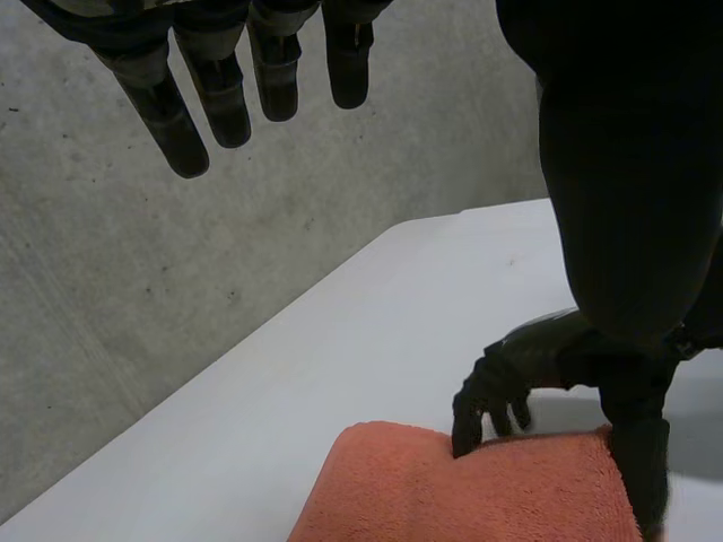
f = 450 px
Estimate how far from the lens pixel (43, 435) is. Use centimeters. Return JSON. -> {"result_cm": 55.4}
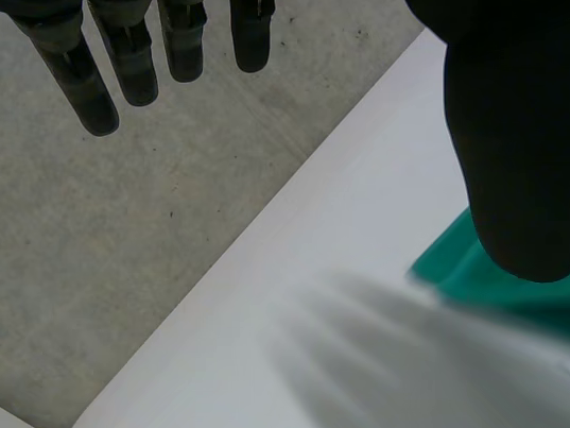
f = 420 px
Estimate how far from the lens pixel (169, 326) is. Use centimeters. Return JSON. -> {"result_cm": 58.0}
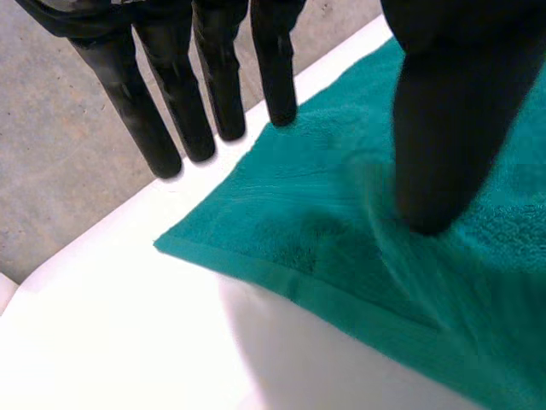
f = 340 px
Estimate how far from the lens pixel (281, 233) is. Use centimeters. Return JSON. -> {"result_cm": 24.4}
